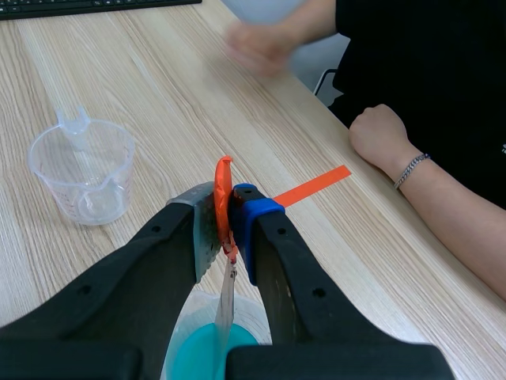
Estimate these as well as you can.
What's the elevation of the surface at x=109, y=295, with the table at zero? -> 27.3 centimeters
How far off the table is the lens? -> 34.1 centimeters
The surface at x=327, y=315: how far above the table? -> 28.1 centimeters
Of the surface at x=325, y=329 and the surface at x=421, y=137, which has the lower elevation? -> the surface at x=421, y=137
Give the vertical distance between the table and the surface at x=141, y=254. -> 26.6 centimeters
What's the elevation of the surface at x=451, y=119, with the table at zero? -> 9.1 centimeters
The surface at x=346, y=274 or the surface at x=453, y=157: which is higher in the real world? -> the surface at x=453, y=157
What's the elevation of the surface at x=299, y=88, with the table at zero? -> 0.0 centimeters
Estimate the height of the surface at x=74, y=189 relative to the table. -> 8.8 centimeters
